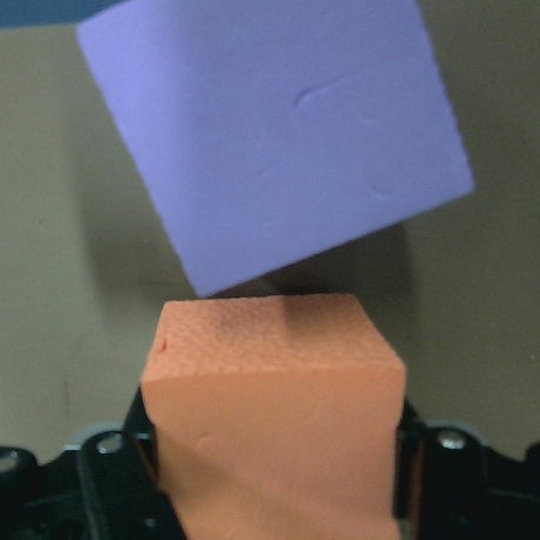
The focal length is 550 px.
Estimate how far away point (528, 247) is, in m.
0.17
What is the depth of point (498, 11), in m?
0.15
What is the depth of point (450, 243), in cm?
17.2
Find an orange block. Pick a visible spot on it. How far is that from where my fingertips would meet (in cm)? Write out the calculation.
Where the fingertips would meet: at (265, 390), depth ≈ 15.9 cm
Orange block: at (275, 394), depth ≈ 11.5 cm
Forward = object depth − fingertip depth = 11.5 − 15.9 = -4.4 cm
Right of the fingertips ≈ -0.1 cm
Down from the fingertips ≈ -1.0 cm
Distance = √(forward² + right² + down²) = √((-4.4)² + (-0.1)² + (-1.0)²) = 4.5 cm
